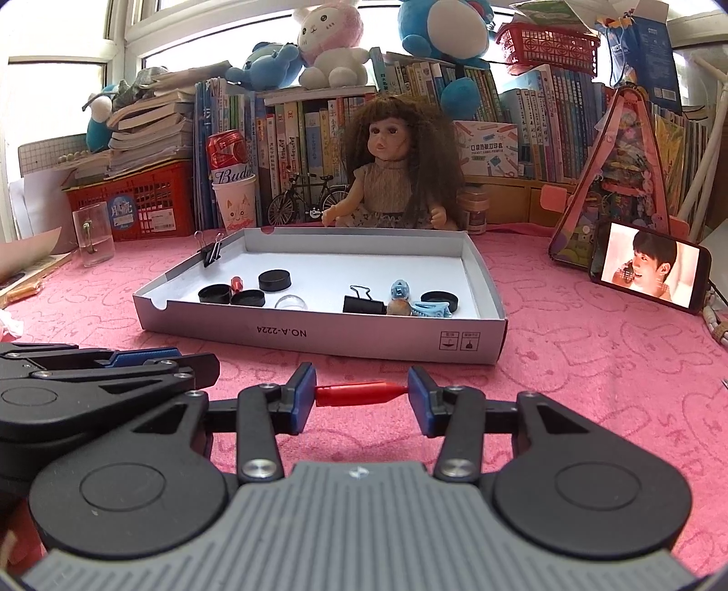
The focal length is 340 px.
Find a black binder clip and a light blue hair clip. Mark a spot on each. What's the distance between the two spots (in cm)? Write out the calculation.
Black binder clip: at (210, 251), depth ~ 37.2 cm
Light blue hair clip: at (441, 306), depth ~ 27.0 cm
Difference in the image plane ~ 24.8 cm
Depth difference = 37.2 - 27.0 = 10.2 cm
Straight-line distance = sqrt(difference in the image plane**2 + depth difference**2) = sqrt(24.8**2 + 10.2**2) = 26.8 cm
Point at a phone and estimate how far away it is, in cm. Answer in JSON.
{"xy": [640, 261], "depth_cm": 30.1}
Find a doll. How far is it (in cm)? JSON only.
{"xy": [403, 161], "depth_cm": 47.4}
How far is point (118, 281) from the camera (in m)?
0.389
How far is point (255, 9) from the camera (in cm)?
59.9
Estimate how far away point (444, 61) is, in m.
0.534
